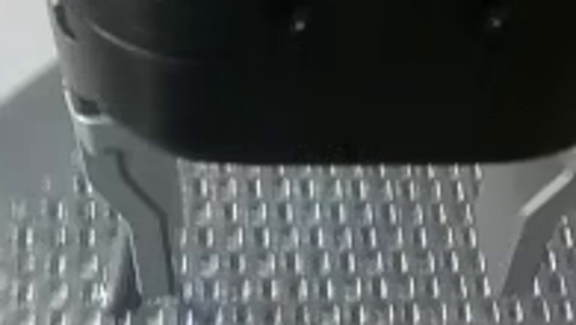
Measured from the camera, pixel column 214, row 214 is 440 millimeters away.
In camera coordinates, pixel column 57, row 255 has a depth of 407 millimeters.
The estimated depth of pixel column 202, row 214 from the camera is 440 millimeters.
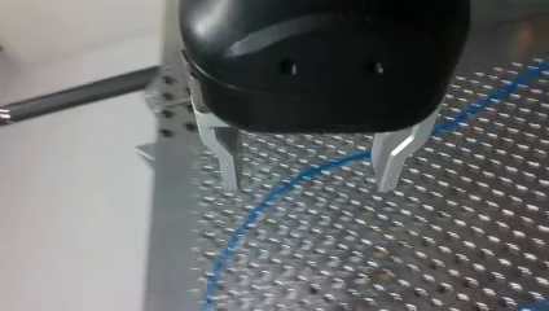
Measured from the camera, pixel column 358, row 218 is 356 millimeters away.
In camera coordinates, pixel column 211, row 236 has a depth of 374 millimeters.
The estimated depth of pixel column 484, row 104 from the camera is 389 millimeters.
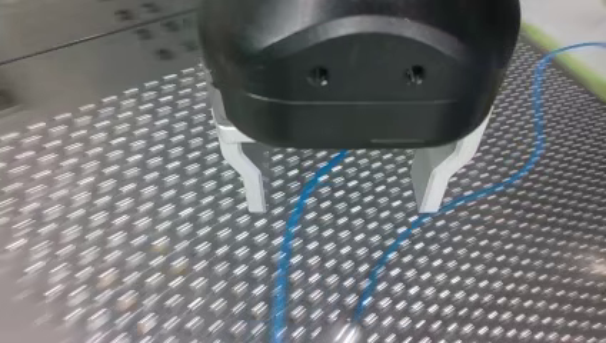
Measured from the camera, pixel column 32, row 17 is 377 millimeters away.
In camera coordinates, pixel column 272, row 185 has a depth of 363 millimeters.
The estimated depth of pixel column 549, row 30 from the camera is 729 millimeters.
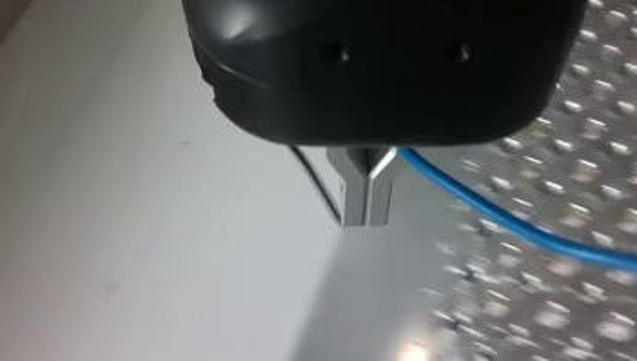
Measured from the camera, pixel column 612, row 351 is 178 millimeters away.
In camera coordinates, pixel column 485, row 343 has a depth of 195 millimeters.
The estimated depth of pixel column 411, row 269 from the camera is 222 millimeters.
